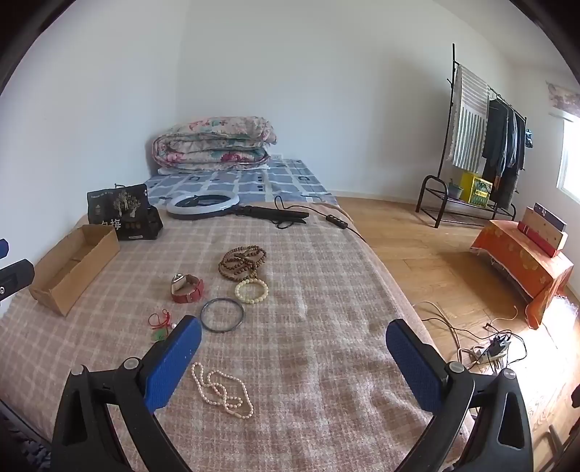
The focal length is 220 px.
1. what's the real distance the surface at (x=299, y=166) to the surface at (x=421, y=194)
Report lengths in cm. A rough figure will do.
About 117 cm
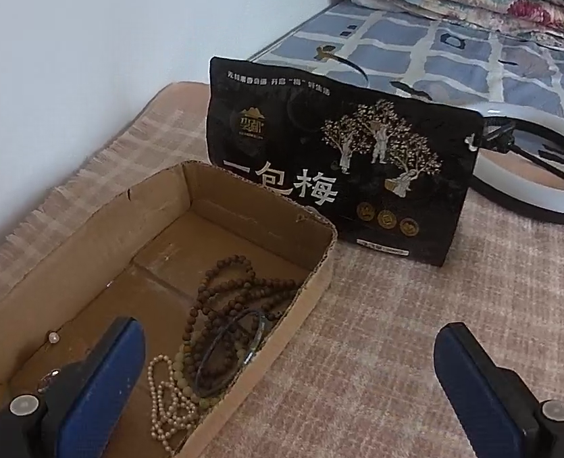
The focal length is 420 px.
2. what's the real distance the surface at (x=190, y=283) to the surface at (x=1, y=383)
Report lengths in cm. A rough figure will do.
About 19 cm
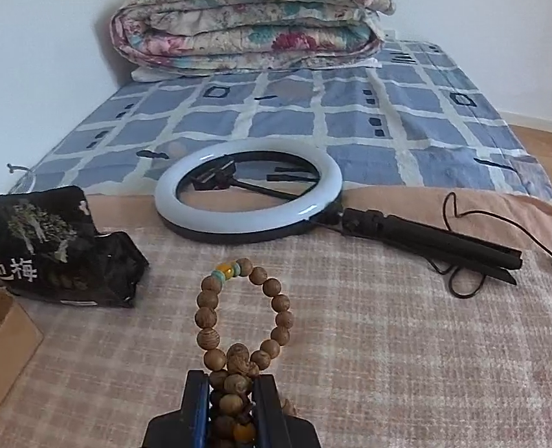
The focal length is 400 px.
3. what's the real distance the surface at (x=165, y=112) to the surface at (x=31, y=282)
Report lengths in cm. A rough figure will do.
About 57 cm
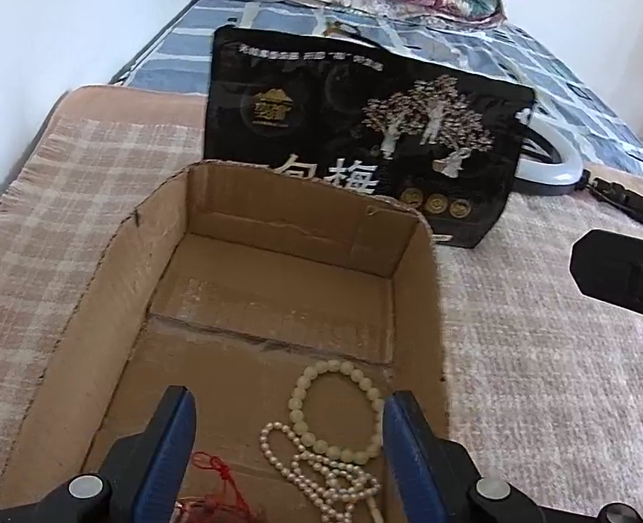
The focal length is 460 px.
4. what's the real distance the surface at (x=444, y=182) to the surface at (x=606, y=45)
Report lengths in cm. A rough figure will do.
About 171 cm
